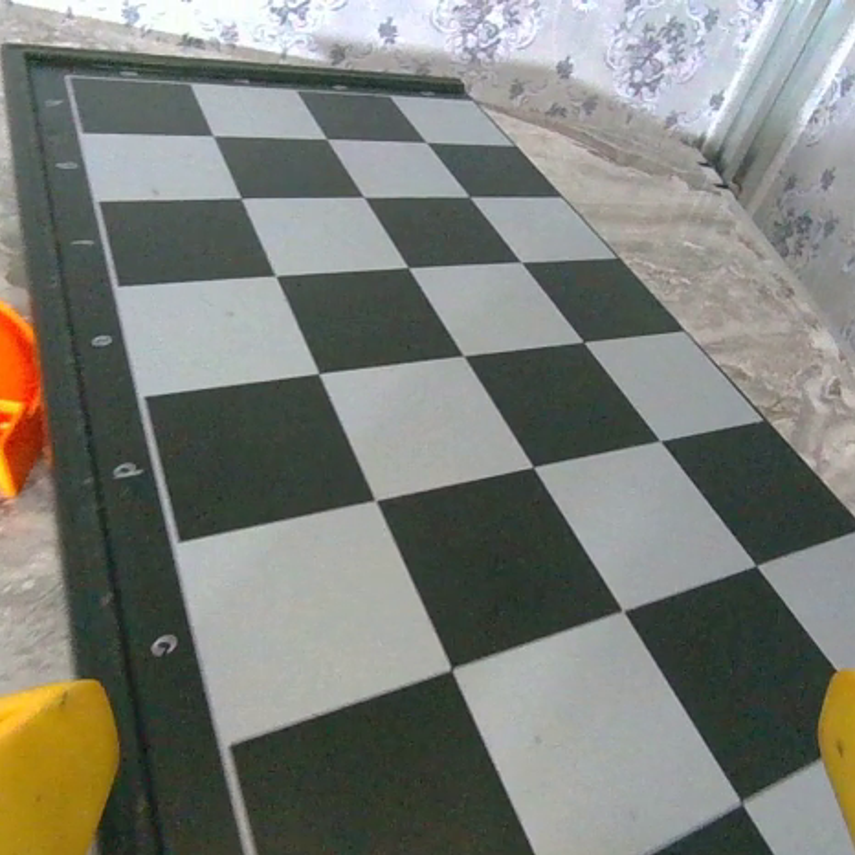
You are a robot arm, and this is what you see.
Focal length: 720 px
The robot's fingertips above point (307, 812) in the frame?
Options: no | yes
yes
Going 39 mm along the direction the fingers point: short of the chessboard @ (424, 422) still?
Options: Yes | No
Yes
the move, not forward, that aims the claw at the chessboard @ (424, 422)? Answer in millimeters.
Left: 9 mm and up: 3 mm
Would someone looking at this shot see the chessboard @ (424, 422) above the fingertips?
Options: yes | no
yes
